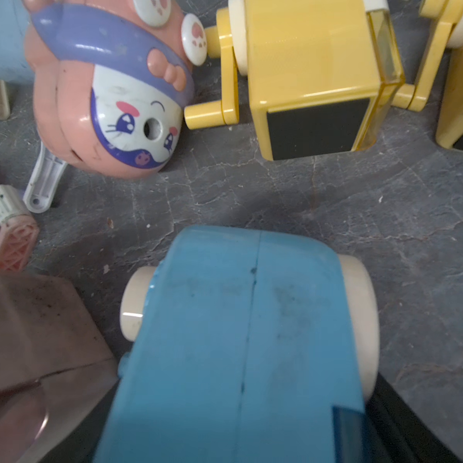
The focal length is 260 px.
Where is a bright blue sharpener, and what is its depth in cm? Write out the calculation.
Location: (242, 341)
Opposite edges: (133, 344), (355, 344)
Apparent size = 355 − 133 = 222 px
Actual size ≈ 5.4 cm
Depth = focal length × actual size ÷ apparent size = 260 × 5.4 ÷ 222 = 6.3 cm
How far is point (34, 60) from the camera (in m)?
0.11
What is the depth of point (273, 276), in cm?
7.2
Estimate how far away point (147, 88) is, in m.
0.11
